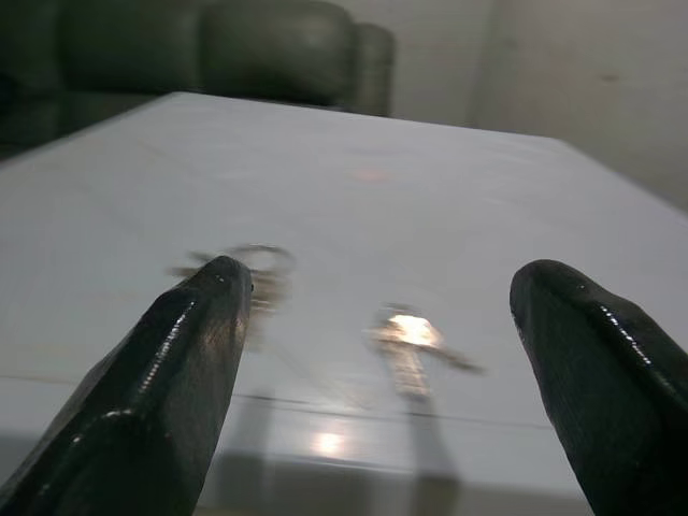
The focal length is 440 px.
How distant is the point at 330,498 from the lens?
18.2 centimetres

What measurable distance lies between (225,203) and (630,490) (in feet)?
1.271

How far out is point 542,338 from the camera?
0.088 metres

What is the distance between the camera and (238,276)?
0.306ft

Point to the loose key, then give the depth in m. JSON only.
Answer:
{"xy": [407, 340], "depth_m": 0.255}

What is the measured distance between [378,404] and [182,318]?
0.164 meters

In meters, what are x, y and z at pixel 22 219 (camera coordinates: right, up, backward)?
(-0.257, 0.028, -0.349)

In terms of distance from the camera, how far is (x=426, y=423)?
20.7cm

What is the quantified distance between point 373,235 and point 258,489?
0.235 meters

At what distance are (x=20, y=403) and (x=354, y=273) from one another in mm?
203

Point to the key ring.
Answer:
[257,269]

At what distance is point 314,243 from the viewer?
13.99 inches

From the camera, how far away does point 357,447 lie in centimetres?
19.3

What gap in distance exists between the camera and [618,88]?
85.0cm

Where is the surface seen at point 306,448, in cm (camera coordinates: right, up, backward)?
(-1.6, -8.5, -19.0)

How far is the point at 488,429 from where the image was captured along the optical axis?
0.206 meters

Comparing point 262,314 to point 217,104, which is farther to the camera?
point 217,104

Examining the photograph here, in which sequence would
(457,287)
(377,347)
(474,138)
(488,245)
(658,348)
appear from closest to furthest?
(658,348) < (377,347) < (457,287) < (488,245) < (474,138)

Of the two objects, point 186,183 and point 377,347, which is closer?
point 377,347
